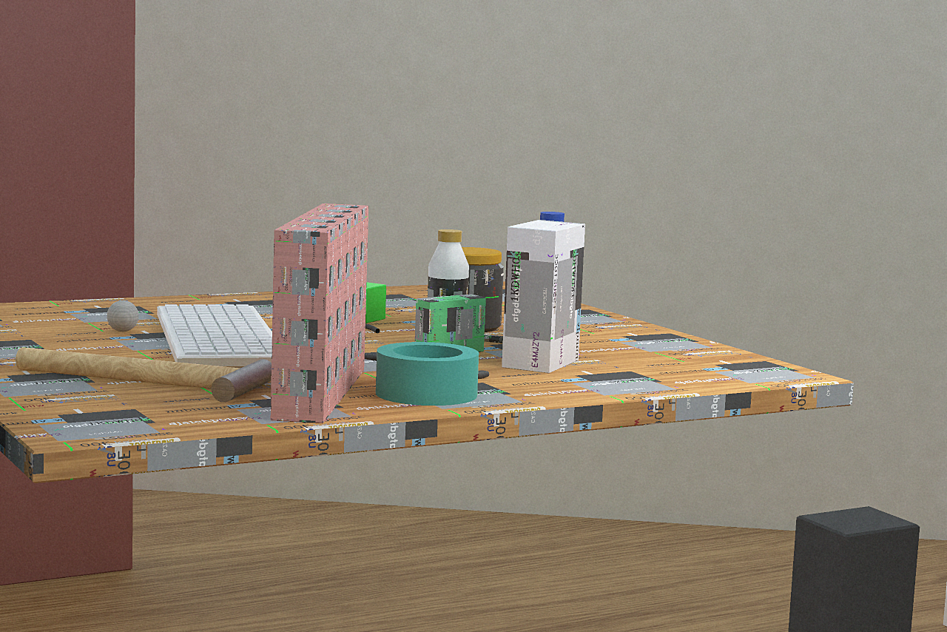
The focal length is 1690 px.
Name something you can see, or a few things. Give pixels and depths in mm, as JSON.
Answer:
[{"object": "ball", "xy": [122, 316], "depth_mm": 2126}, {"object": "keyboard", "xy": [216, 334], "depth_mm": 2062}]

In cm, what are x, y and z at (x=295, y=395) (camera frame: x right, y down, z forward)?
(-17.8, 7.9, 168.7)

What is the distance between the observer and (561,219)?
2093 mm

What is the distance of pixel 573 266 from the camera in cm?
202.4

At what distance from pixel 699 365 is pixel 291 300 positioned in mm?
613

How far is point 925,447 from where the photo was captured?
4.454 m

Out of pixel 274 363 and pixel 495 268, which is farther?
pixel 495 268

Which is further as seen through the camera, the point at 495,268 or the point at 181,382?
the point at 495,268

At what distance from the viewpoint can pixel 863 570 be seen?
3.003 m

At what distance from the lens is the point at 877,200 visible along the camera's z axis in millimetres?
4363

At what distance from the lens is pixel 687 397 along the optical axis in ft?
6.209

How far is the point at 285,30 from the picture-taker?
4.436m

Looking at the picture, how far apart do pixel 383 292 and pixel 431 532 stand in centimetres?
216.0

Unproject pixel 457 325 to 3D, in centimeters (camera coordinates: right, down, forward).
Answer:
(-2.0, 1.1, 207.4)

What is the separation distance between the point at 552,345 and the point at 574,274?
100mm

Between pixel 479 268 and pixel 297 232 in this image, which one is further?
pixel 479 268

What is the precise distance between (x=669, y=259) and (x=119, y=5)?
1566 millimetres

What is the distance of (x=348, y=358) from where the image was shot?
1.831 meters
